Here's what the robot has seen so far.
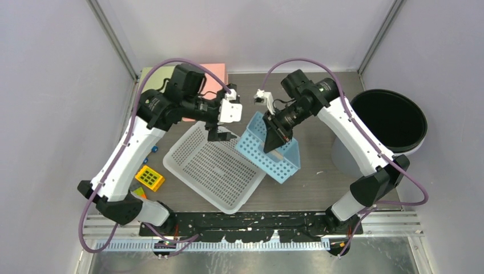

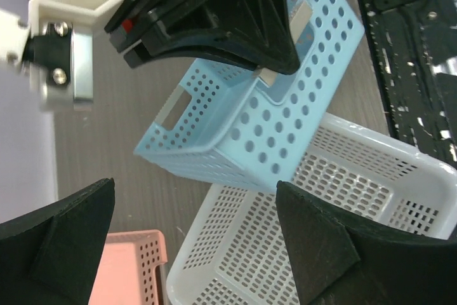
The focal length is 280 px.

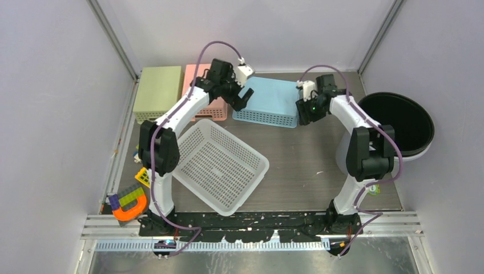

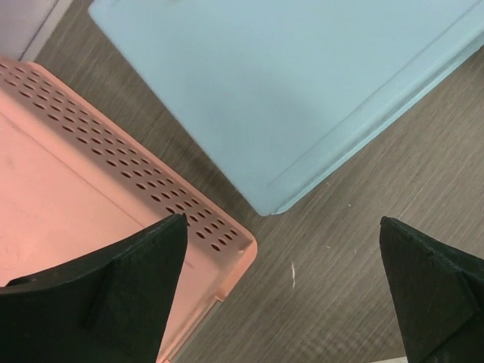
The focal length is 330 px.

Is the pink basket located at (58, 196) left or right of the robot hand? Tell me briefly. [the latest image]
I'm going with left.
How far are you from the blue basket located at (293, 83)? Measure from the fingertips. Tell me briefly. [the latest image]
That's about 102 mm.
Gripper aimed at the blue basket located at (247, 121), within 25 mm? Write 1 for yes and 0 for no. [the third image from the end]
0
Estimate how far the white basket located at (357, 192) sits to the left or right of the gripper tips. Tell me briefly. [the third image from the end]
Around 249 mm right.
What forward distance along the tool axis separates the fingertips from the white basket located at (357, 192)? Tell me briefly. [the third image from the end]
Something like 146 mm.
